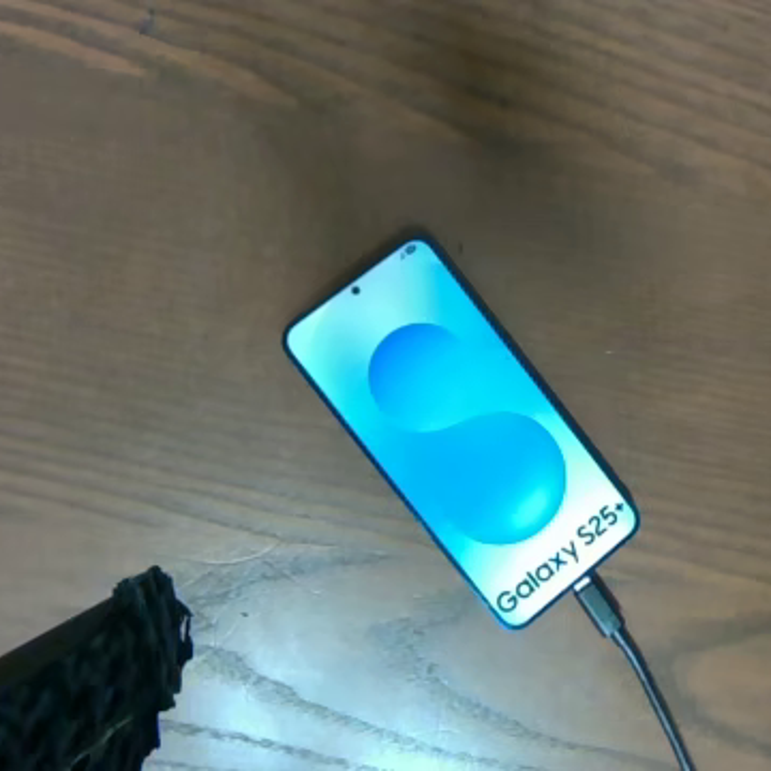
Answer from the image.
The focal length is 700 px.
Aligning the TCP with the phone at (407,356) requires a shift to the left.
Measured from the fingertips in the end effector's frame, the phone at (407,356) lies 3.2 cm to the left, 4.2 cm down and 19.0 cm forward.
